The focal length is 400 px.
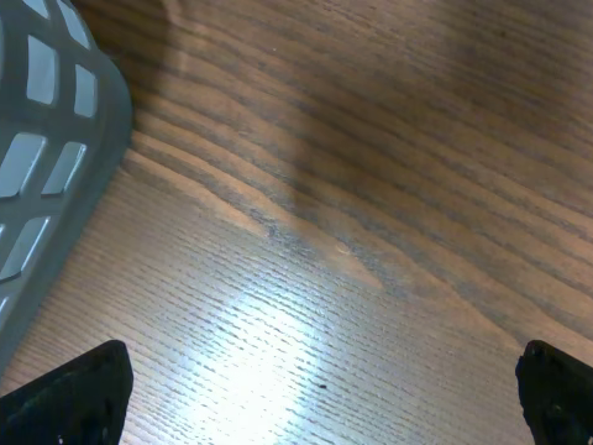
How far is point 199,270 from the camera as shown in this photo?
20.1cm

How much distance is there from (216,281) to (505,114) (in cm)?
15.7

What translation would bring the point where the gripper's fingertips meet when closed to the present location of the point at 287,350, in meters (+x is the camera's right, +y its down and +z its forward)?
(-0.009, 0.029, 0.102)

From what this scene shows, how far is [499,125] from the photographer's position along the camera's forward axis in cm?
17.6

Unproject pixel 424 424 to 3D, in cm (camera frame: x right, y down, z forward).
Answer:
(6.2, 9.8, 18.9)

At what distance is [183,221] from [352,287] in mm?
88

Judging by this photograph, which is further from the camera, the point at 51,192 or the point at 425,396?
the point at 425,396

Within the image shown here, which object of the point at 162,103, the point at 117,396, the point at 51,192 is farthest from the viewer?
the point at 162,103

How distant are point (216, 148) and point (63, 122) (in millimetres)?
72

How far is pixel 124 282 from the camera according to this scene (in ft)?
0.681

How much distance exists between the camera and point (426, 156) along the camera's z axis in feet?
0.596

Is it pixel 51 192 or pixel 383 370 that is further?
pixel 383 370

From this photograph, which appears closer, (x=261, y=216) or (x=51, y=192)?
(x=51, y=192)

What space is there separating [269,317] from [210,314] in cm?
3.0

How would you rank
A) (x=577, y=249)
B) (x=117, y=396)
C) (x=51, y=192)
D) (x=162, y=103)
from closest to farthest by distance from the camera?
(x=117, y=396) < (x=51, y=192) < (x=577, y=249) < (x=162, y=103)

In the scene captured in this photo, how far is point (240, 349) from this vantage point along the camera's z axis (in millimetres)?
200

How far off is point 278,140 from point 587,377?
0.152 meters

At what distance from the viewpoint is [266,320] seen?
0.648 ft

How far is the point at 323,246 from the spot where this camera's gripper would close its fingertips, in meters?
0.099

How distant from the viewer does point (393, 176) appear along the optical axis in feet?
0.605

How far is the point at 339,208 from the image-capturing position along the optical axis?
189 millimetres

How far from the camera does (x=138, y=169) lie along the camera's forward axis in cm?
20.3

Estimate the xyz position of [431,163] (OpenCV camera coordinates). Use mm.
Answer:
(63, -27, 181)

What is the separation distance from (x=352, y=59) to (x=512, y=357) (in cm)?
15.8

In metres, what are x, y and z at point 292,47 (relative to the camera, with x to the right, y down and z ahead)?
(-0.002, -0.082, 0.188)

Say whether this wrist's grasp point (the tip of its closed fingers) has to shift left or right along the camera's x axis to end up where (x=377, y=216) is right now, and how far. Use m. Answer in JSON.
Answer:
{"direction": "right", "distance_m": 0.033}

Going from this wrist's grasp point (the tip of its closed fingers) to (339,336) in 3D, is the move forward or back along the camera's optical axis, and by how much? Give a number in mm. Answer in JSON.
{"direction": "forward", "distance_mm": 98}
